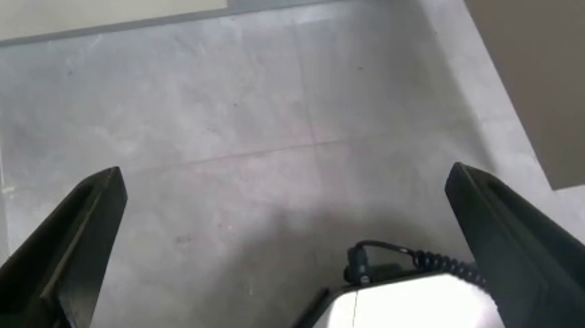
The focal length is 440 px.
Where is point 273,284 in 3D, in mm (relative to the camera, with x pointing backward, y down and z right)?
(-729, 207, -35)

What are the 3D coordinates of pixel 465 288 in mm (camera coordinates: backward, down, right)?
(-501, 143, 196)

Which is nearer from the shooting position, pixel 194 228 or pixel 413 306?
pixel 413 306

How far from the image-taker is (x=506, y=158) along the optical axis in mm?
816

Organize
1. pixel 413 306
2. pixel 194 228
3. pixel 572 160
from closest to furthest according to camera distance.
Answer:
1. pixel 413 306
2. pixel 572 160
3. pixel 194 228

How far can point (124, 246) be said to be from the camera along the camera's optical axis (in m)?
0.71

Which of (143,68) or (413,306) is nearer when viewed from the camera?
(413,306)

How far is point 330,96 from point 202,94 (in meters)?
0.23

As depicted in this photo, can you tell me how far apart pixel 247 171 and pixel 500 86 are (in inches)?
19.64

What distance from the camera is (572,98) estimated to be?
597mm

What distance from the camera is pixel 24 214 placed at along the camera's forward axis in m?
0.70

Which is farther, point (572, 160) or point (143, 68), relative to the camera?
point (143, 68)

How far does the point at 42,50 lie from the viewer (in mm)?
766

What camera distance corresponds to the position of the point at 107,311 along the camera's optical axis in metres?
0.69

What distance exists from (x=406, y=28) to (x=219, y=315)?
63.1 centimetres

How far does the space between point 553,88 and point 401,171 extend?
26.1 cm

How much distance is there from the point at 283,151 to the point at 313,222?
13.6 centimetres

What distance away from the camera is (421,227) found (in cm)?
77.2

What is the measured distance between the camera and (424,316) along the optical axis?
49.6 centimetres

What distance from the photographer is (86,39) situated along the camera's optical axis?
30.64 inches

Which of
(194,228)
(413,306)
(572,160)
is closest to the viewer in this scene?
(413,306)

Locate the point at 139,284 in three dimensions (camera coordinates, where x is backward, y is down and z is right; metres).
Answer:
(-0.704, 0.205, -0.261)

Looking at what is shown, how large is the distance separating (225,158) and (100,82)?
0.26 meters
